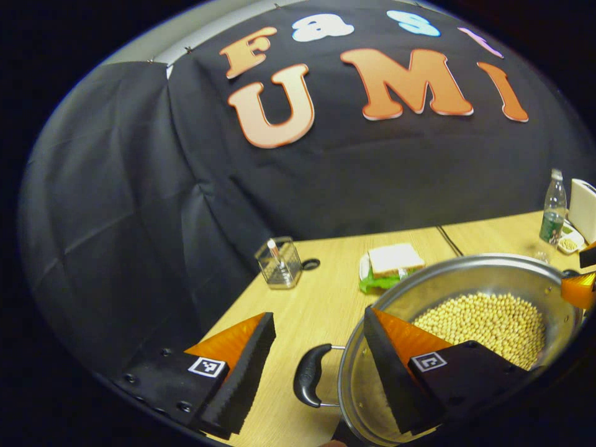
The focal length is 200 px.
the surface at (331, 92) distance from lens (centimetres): 45.0
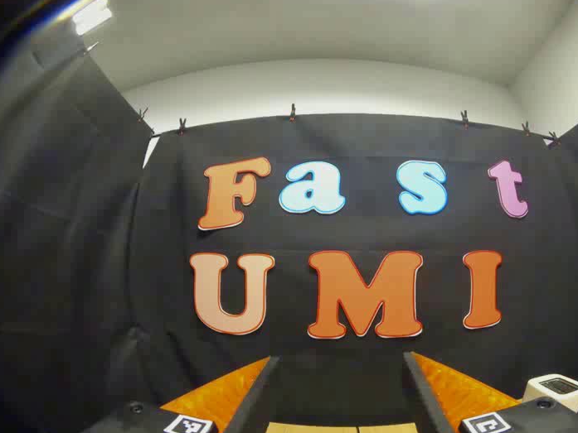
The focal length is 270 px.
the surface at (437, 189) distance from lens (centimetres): 84.9
